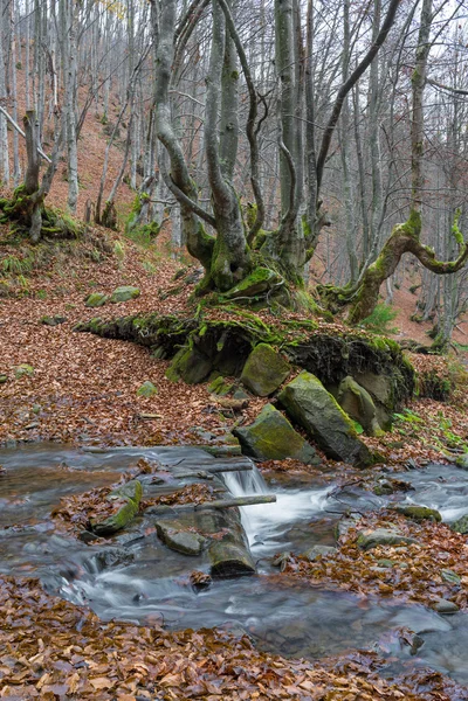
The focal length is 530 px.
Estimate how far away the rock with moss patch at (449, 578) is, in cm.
451.6
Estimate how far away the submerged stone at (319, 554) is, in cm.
509.4
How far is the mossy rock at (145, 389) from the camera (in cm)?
881.2
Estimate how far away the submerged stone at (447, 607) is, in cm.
410.2
